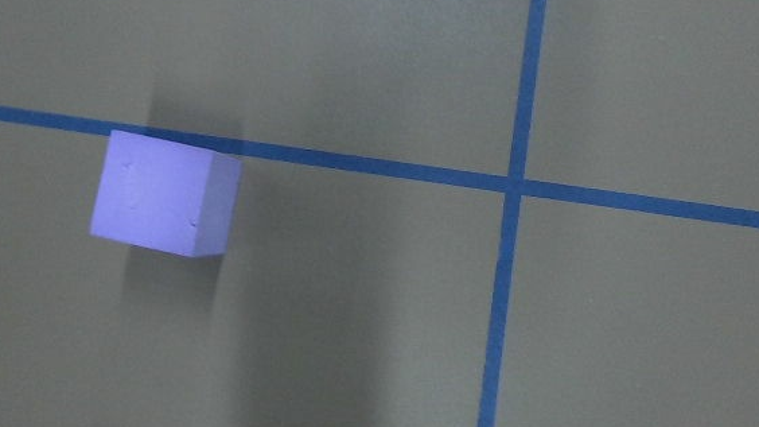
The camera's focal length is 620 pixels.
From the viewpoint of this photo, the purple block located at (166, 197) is 13.7 in away.
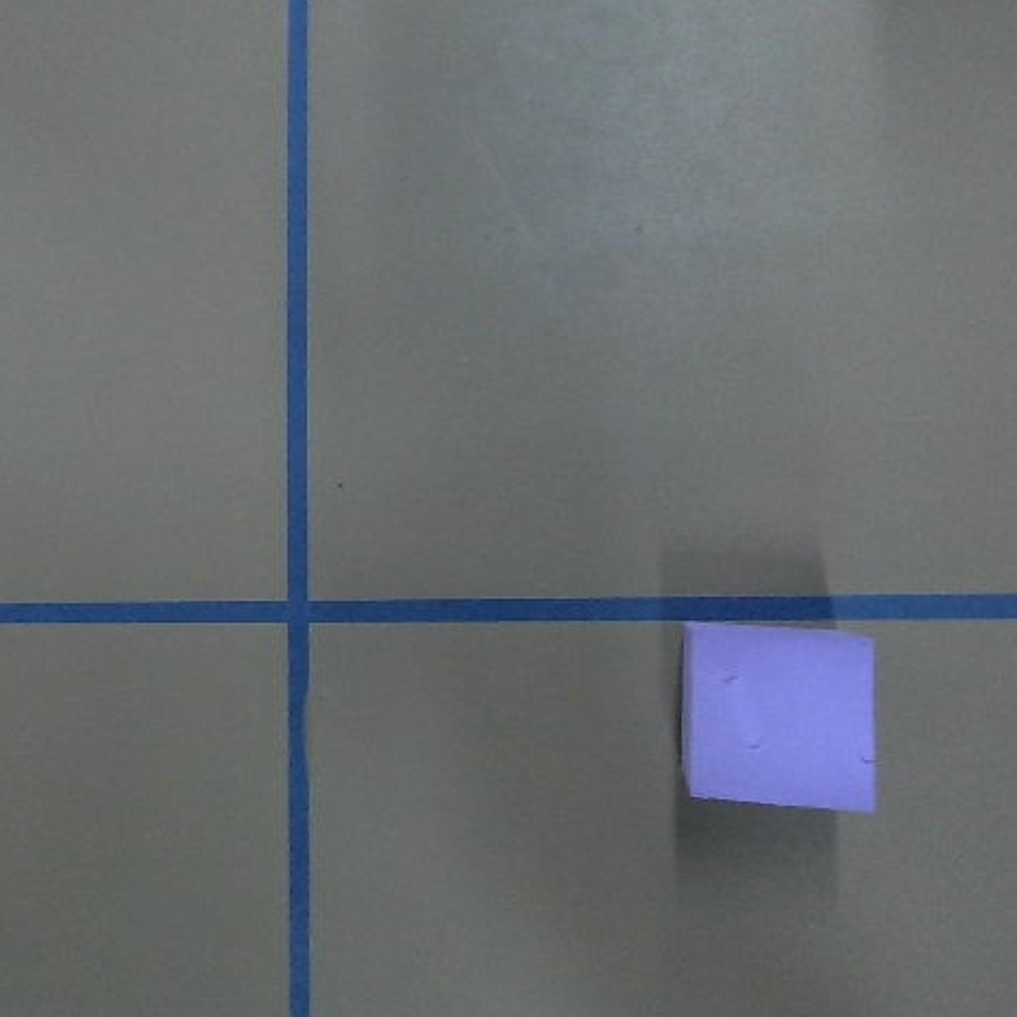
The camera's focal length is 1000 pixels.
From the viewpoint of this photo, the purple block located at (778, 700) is 14.0 in away.
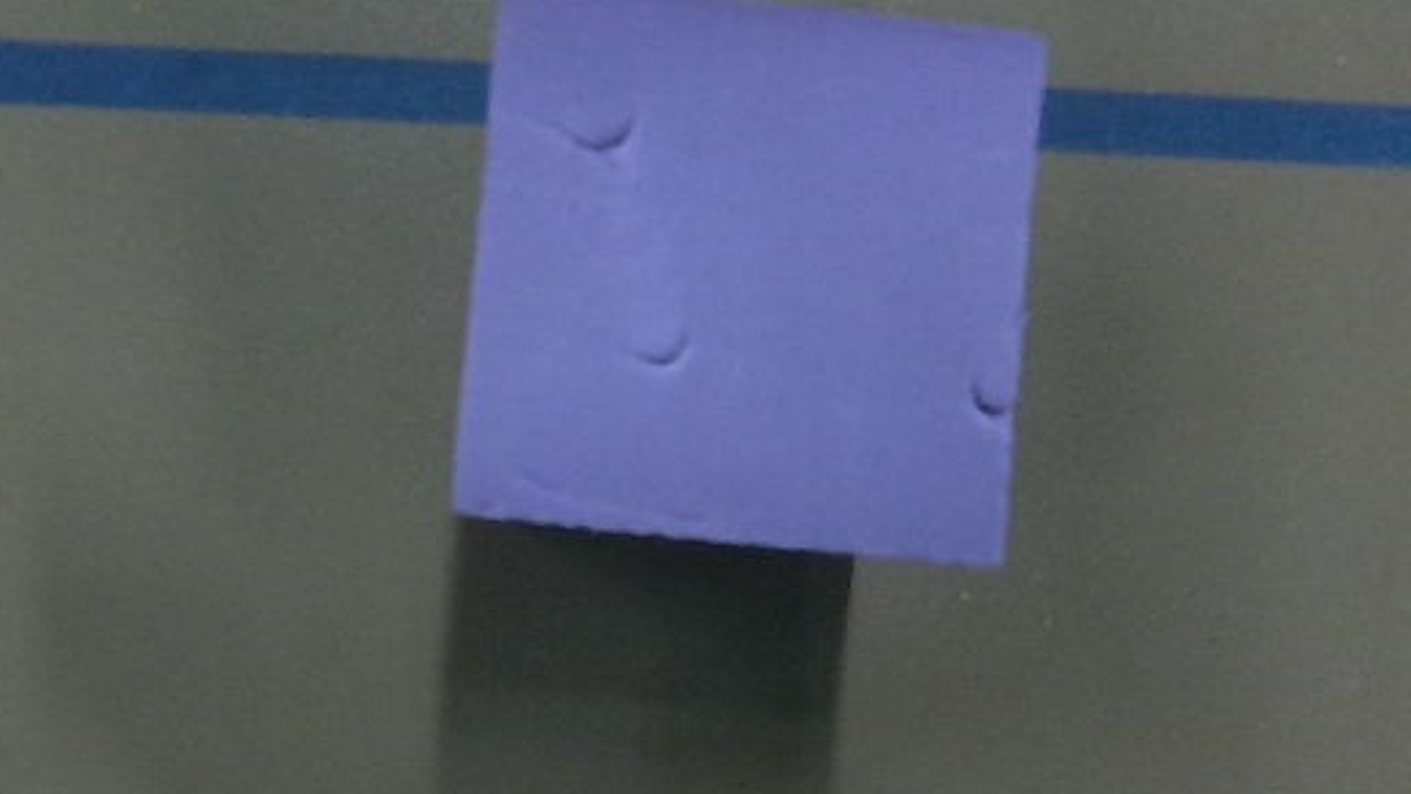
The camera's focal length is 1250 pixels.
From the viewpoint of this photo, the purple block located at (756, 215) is 5.4 in away.
